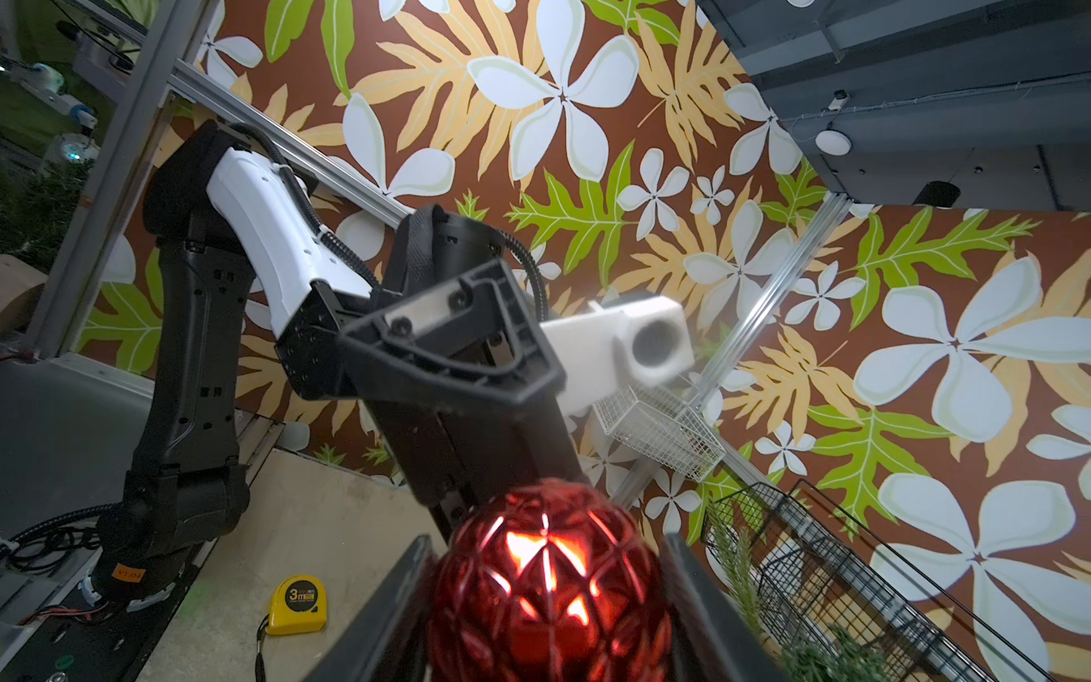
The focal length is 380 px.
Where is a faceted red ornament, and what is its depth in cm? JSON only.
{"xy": [547, 598], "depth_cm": 6.9}
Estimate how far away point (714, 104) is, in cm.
67.5
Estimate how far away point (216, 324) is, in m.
0.350
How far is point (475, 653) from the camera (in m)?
0.069
